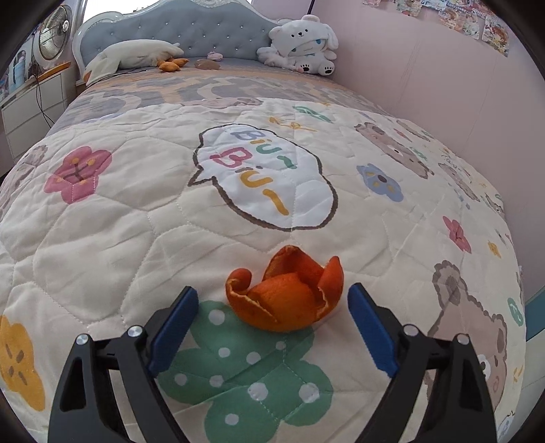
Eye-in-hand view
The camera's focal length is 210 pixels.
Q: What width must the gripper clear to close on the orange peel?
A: 4 centimeters
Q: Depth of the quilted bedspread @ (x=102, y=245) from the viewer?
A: 11 centimeters
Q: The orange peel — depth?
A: 10 centimeters
